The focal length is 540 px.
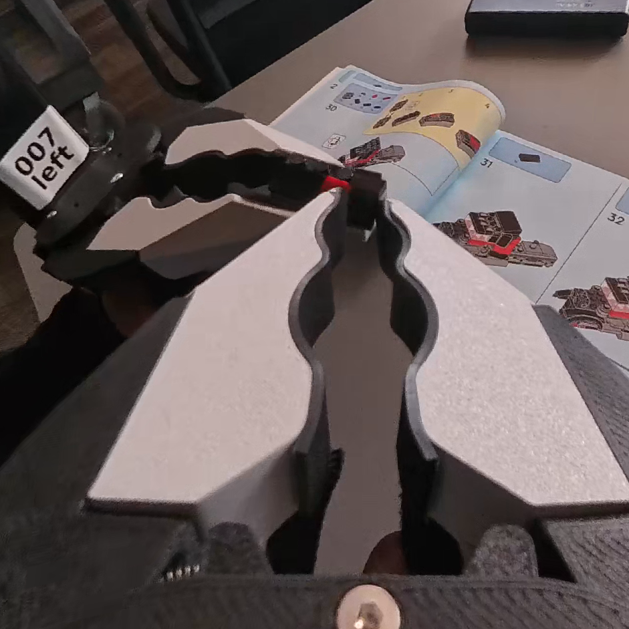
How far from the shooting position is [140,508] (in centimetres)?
6.9

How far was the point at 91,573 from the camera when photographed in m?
0.064

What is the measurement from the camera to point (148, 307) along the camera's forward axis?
0.242m

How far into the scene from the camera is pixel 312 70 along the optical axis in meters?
0.473

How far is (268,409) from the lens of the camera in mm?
79

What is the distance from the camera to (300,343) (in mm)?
89
